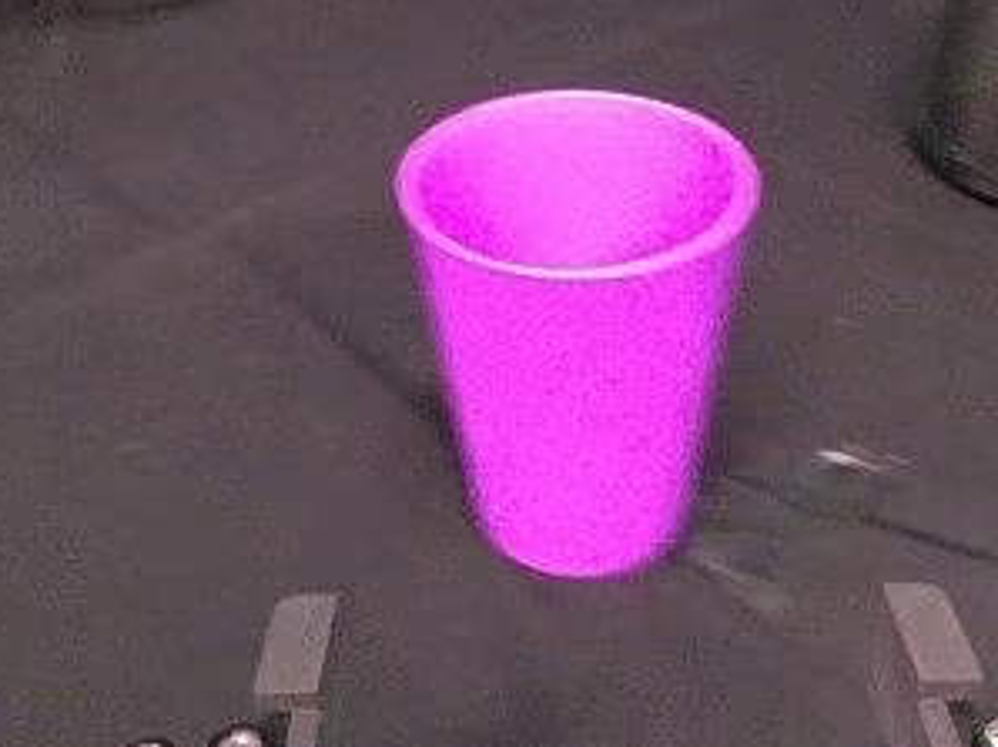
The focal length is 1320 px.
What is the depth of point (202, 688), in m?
0.24
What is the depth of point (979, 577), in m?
0.26
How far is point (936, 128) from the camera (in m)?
0.40
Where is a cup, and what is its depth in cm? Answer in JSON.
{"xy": [577, 222], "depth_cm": 27.6}
